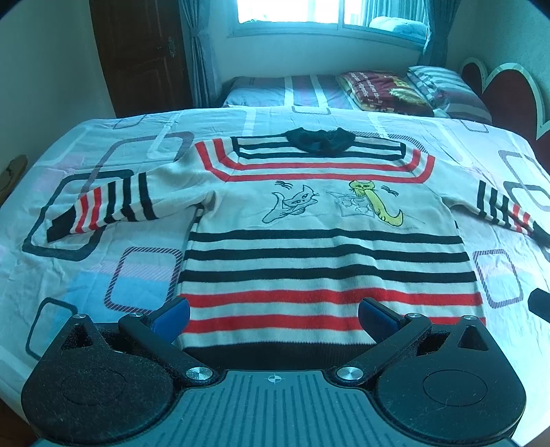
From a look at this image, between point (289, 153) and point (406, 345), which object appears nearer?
point (406, 345)

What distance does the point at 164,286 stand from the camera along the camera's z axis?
0.321 meters

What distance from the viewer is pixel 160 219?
0.397m

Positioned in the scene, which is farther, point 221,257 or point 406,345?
point 221,257

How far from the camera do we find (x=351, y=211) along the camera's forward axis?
390 mm

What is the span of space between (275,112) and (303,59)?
1485mm

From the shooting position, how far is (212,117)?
63.4 cm

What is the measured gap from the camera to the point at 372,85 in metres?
1.307

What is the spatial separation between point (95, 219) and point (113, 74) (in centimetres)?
220.9

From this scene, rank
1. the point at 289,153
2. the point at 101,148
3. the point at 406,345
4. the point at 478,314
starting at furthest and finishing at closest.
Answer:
the point at 101,148 > the point at 289,153 > the point at 478,314 > the point at 406,345

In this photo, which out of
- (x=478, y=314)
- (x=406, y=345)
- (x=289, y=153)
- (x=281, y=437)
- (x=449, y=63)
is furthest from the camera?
(x=449, y=63)

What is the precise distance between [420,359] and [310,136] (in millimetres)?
539

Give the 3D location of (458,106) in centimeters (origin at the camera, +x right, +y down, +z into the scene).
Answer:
(114.5, -82.0, 113.5)

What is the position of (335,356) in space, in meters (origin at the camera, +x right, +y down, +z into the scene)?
(0.067, 0.130, 0.256)

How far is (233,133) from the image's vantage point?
22.52 inches

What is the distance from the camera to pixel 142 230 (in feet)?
1.262

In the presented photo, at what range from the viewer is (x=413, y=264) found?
1.072ft

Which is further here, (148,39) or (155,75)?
(155,75)

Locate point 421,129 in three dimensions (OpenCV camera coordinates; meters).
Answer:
(0.416, -0.307, 0.593)

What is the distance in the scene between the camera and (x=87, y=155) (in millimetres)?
548

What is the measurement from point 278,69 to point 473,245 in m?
1.958

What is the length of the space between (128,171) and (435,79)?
1851 millimetres

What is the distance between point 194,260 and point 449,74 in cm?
206.3
